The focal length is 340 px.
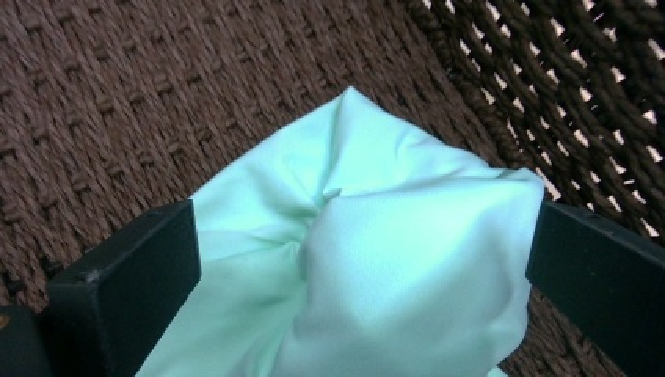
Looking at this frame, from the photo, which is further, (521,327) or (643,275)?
(521,327)

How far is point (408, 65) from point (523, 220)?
9.6 centimetres

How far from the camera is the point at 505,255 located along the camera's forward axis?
10.1cm

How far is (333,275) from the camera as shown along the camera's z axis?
0.341 ft

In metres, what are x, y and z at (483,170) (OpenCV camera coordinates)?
(0.058, -0.007, 0.130)

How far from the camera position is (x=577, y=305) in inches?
3.08

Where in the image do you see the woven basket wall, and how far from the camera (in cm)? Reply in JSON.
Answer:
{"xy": [582, 95], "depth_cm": 11.7}

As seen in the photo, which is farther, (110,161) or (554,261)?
(110,161)

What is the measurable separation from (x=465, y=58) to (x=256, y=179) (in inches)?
4.34

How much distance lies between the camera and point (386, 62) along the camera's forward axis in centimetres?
16.4

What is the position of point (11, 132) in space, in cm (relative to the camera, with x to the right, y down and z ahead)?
(-12.6, -2.2, 13.3)

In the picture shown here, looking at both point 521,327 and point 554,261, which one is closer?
point 554,261

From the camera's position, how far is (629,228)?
0.13 metres

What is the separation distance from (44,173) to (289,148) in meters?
0.10

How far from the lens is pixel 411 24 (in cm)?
17.0

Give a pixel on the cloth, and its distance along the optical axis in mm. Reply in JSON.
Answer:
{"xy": [377, 259], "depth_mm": 104}

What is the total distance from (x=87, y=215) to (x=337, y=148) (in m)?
0.10

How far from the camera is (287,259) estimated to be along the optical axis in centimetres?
12.8

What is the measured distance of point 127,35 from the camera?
0.15m
